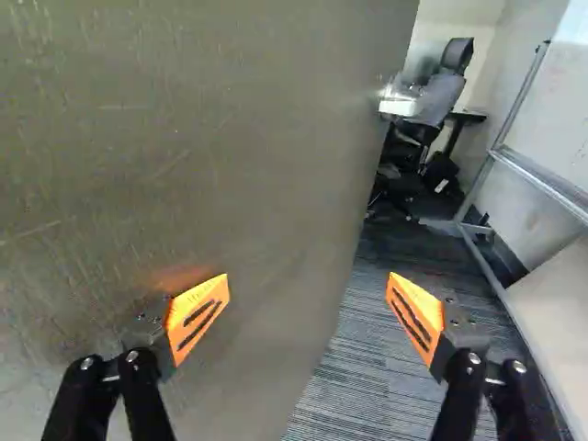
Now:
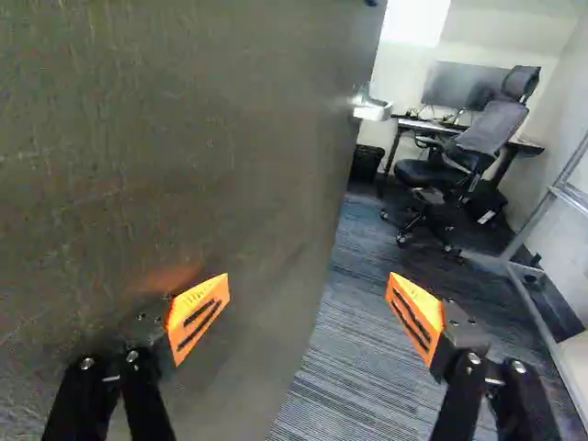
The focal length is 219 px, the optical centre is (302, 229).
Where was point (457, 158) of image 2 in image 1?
[410, 133]
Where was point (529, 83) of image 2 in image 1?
[464, 54]
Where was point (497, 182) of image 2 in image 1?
[449, 152]
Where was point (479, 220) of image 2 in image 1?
[435, 189]
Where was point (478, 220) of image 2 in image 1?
[435, 190]
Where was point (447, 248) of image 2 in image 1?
[408, 218]
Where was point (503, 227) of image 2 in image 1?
[457, 193]
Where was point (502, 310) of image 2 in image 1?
[456, 266]
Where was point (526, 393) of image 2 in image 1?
on the gripper
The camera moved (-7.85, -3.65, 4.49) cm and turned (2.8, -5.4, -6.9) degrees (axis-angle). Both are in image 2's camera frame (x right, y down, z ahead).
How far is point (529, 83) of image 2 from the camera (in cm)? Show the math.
Match in image 1: (464, 54)
Lens distortion: too large to triangulate
Depth by eye ≈ 125.7 cm
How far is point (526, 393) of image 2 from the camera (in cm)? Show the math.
Match in image 1: it moves with the camera, so can't triangulate
Depth by eye ≈ 8.7 cm
